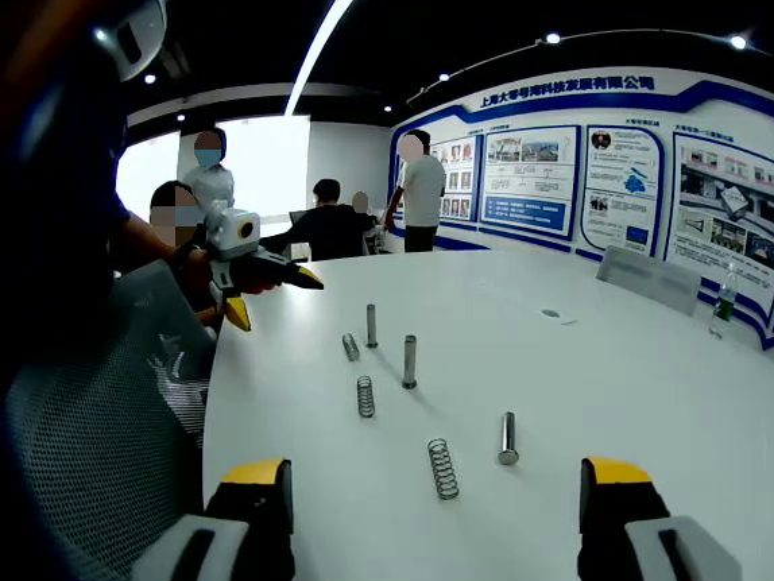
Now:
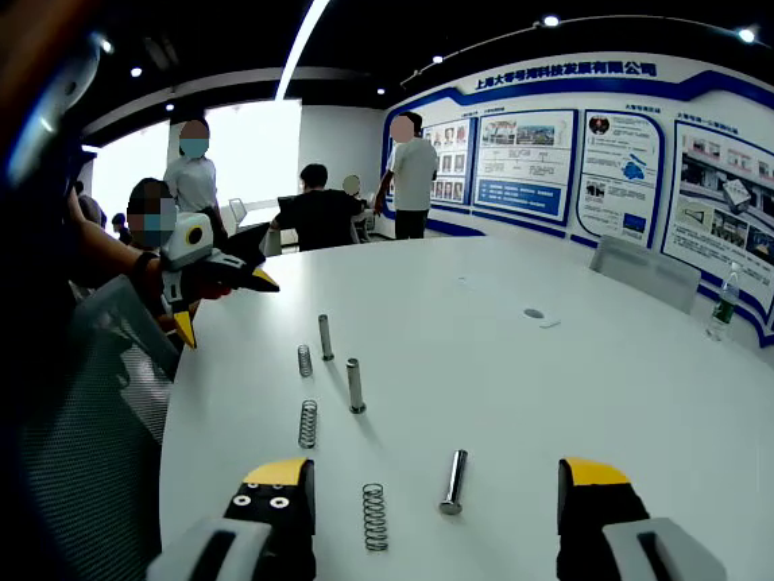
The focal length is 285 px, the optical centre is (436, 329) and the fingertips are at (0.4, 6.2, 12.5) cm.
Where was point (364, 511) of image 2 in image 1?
[433, 462]
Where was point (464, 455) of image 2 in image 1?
[512, 416]
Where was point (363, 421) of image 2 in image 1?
[416, 394]
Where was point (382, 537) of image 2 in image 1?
[453, 484]
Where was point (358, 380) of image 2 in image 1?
[413, 356]
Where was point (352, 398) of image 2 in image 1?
[406, 374]
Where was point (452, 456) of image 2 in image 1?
[500, 419]
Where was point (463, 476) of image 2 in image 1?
[514, 432]
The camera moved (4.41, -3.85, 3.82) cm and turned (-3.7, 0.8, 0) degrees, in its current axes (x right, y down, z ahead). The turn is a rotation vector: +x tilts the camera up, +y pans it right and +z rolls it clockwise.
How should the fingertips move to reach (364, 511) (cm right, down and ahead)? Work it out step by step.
Same point in image 1: (433, 462)
Lens distortion: too large to triangulate
Depth ≈ 17.2 cm
Right of the camera ≈ -5.2 cm
Down from the camera ≈ 13.3 cm
From the fingertips = (right, down, depth) − fingertips = (-5.2, 13.3, 17.2) − (0.4, 6.2, 12.5) = (-5.6, 7.1, 4.7) cm
Between the fingers? no
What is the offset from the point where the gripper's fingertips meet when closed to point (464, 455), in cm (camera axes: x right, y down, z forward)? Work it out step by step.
Same point in image 1: (512, 416)
Lens distortion: small
With the camera's turn undone = (512, 416) rotated by (3.7, -0.8, 0) degrees = (506, 396)
Shift in y = 396 − 455 = -59 px
Pixels from centre = 396 − 329 = 67 px
Depth = (focal length × move down − pixels from centre × move ahead) / shift = (285 × (-3.85) − 67 × 3.82) / (-59) = (-1097.25 − 255.94) / (-59) = -1353.19 / (-59) = 22.9 cm
Right of the camera ≈ 2.4 cm
Down from the camera ≈ 11.0 cm
From the fingertips = (right, down, depth) − fingertips = (2.4, 11.0, 22.9) − (0.4, 6.2, 12.5) = (2.0, 4.8, 10.4) cm
Between the fingers? no
